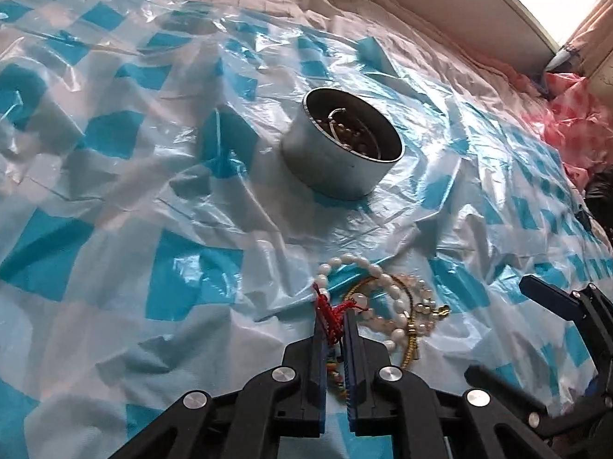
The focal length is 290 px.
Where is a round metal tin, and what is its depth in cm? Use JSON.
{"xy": [333, 162], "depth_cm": 20.7}
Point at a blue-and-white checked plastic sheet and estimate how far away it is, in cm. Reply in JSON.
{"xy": [100, 231], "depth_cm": 12.8}
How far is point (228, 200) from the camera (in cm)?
18.6
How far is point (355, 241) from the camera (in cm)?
21.5
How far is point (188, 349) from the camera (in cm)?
11.9
